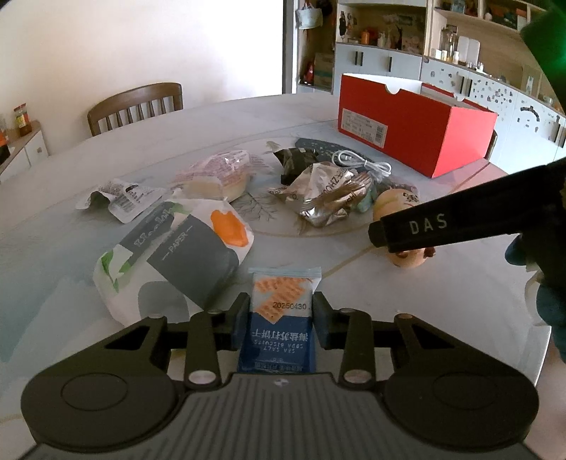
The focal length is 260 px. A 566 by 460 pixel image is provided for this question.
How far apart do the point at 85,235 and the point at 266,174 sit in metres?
0.206

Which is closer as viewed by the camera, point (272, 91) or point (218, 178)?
point (218, 178)

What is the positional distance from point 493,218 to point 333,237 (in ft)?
0.473

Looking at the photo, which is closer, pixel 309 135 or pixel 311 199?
pixel 311 199

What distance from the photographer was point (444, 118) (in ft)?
0.845

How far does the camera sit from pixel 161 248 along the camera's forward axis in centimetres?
13.3

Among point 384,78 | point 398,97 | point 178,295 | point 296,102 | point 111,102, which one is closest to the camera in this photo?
point 178,295

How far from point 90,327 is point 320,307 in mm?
152

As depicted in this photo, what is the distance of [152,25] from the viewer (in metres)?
0.728

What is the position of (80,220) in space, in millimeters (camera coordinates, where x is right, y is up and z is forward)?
(-219, 17, 228)

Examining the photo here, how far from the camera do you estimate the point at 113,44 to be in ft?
2.238

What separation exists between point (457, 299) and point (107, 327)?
0.249 metres

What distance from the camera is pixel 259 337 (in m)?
0.120

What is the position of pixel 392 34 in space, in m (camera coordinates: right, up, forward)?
(0.991, 1.798, 1.703)

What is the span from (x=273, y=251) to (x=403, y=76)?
2.154m

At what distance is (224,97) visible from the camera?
1138 millimetres

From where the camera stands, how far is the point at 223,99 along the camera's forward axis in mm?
1143

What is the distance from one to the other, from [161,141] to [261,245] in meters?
0.303

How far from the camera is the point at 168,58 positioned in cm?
86.8

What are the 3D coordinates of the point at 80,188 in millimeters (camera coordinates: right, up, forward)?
(-276, 65, 282)

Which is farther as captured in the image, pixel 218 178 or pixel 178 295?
pixel 218 178

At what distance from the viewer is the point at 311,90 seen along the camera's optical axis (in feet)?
8.294

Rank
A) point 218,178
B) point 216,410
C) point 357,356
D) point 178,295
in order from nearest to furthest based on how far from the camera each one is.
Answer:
point 216,410 → point 357,356 → point 178,295 → point 218,178
